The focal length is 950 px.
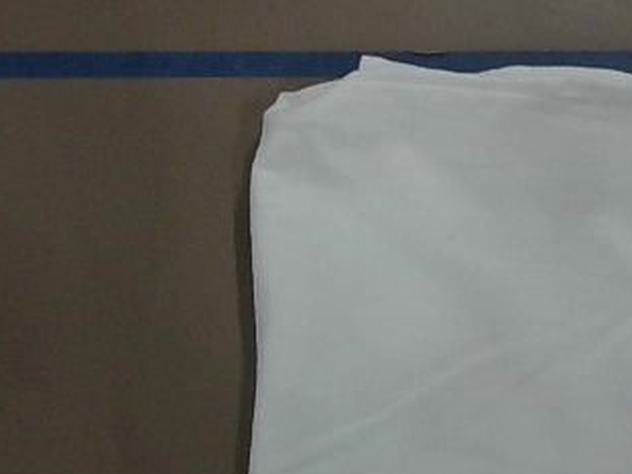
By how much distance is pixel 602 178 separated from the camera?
33.8 centimetres

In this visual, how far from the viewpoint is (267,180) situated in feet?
1.094

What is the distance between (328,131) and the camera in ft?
1.108

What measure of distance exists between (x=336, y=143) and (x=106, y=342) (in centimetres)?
10.4

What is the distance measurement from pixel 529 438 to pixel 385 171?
105 millimetres

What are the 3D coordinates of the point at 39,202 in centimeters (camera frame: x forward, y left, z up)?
(33.5, 9.5, 1.2)

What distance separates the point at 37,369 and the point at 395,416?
120 millimetres

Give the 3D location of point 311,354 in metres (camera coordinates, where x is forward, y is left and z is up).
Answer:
(0.321, 0.001, -0.040)

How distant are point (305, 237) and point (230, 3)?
0.306 ft

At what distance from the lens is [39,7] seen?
0.350 meters

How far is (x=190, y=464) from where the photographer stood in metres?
0.317

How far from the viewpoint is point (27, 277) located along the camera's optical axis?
330 mm

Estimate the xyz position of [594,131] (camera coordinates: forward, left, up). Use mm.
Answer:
(341, -103, 39)

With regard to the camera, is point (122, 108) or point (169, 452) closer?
point (169, 452)

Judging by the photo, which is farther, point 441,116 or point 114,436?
point 441,116

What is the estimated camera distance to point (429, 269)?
0.330 m

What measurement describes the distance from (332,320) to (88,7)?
145 mm

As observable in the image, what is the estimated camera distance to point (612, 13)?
1.161 feet

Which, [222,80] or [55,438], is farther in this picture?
[222,80]

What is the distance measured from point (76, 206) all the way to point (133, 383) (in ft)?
0.211

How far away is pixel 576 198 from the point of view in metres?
0.337
